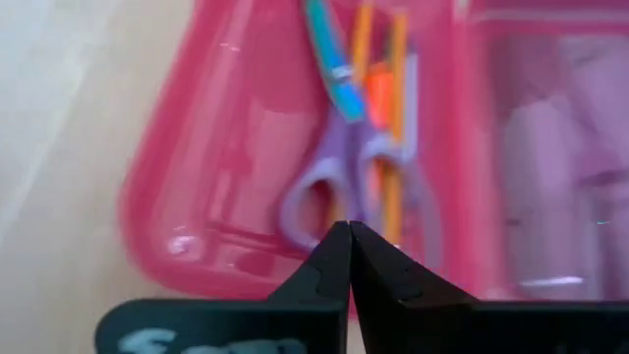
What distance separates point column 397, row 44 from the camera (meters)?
About 0.208 m
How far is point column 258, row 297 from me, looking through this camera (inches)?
About 5.1 in
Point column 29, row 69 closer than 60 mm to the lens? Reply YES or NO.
NO
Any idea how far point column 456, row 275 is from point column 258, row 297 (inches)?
About 3.6 in
